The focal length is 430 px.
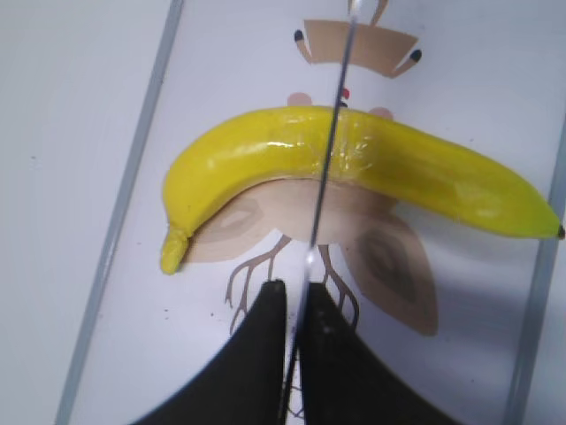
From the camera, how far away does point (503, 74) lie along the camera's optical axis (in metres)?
0.210

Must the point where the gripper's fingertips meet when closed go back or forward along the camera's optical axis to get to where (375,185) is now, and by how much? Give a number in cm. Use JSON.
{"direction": "forward", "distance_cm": 6.7}

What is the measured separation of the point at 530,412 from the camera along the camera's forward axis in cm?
20.1

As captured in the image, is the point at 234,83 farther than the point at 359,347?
Yes

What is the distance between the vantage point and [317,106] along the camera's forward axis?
21.0 cm

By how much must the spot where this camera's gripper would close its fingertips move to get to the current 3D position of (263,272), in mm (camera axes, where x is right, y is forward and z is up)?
(-13, 105, -5)

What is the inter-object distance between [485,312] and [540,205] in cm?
5.7

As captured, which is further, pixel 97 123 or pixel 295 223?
pixel 97 123

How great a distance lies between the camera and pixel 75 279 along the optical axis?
25.1 cm

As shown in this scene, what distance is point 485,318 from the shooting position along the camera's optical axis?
20.4 centimetres

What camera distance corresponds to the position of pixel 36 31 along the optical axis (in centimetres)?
26.8

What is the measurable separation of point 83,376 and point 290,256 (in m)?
0.135

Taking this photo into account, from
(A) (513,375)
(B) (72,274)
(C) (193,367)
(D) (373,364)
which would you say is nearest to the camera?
(D) (373,364)

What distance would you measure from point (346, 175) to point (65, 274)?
0.575ft

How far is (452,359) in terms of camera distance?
20.5 centimetres

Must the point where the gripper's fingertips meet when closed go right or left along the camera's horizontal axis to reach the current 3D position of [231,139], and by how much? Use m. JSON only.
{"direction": "left", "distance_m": 0.028}

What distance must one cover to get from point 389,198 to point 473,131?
5.1 centimetres

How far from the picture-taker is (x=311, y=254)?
0.726 ft

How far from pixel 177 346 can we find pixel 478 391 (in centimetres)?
15.0

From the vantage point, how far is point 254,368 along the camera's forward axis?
0.076 meters

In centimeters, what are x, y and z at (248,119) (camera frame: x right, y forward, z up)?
(-1.8, 21.4, 3.9)

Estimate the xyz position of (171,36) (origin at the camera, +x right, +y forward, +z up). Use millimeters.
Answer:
(-64, 245, 91)

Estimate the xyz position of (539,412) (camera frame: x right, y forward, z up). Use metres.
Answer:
(0.117, 0.200, -0.097)

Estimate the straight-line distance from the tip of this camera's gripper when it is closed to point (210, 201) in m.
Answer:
0.094

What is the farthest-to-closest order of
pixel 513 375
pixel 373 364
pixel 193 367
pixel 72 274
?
pixel 72 274
pixel 193 367
pixel 513 375
pixel 373 364

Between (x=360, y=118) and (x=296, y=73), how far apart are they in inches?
2.09
